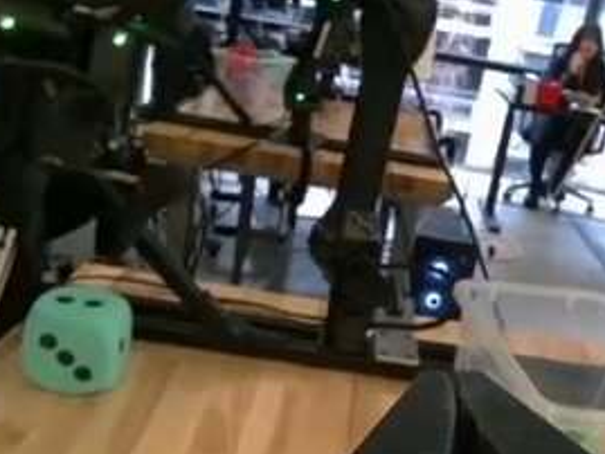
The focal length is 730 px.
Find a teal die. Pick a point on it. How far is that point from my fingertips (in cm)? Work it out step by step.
Where the fingertips would meet: pixel (468, 408), depth ≈ 10.9 cm
Teal die: pixel (77, 322), depth ≈ 66.8 cm
Ahead = object depth - fingertip depth = 66.8 - 10.9 = 55.9 cm
Right of the fingertips ≈ -30.3 cm
Down from the fingertips ≈ 1.7 cm
Straight-line distance = sqrt(ahead^2 + right^2 + down^2) = sqrt(55.9^2 + (-30.3)^2 + 1.7^2) = 63.6 cm
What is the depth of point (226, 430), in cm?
68.3
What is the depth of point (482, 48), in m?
4.764
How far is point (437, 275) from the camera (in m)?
2.492
